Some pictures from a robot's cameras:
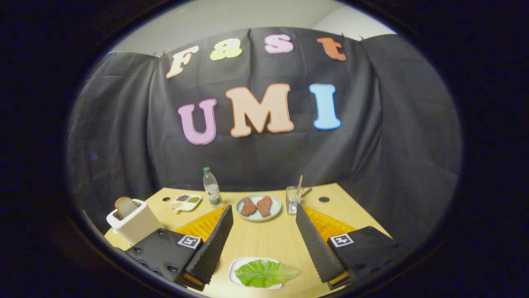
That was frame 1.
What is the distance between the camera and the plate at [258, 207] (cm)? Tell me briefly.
About 56.6 cm from the camera.
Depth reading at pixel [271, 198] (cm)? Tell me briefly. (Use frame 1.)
64.7 cm from the camera.
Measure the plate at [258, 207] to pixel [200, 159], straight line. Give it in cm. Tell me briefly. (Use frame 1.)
About 51.9 cm, straight-line.
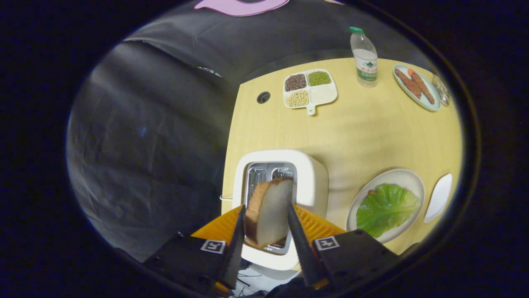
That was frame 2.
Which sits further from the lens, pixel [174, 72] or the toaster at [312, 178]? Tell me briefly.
Pixel [174, 72].
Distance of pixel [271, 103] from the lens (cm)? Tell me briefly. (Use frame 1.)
About 72.3 cm.
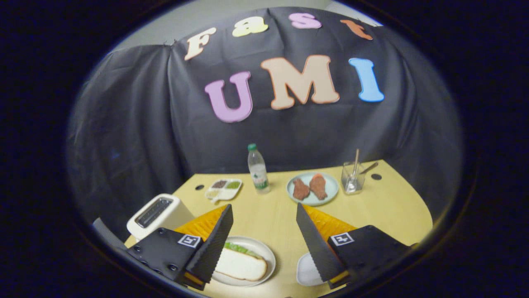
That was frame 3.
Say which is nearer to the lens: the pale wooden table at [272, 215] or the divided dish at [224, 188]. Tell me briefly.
Looks like the pale wooden table.
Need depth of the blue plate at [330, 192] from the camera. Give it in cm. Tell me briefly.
Around 47.3 cm.
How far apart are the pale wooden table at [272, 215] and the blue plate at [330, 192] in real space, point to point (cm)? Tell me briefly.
Roughly 24.4 cm in a straight line.
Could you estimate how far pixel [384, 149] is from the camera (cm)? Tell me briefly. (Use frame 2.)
The depth is 22.7 cm.
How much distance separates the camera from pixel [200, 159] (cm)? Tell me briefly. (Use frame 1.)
It's about 80.4 cm away.
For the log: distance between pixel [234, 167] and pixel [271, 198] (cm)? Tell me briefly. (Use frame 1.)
It's about 32.1 cm.
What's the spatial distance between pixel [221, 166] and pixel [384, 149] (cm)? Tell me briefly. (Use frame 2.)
About 70.4 cm apart.
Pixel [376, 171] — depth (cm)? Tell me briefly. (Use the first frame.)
The depth is 70.6 cm.
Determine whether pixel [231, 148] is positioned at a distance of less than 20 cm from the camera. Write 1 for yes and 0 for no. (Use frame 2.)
0
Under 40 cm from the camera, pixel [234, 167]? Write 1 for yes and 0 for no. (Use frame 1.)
0
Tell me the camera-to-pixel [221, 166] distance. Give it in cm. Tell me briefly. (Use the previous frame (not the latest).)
It's 69.7 cm away.
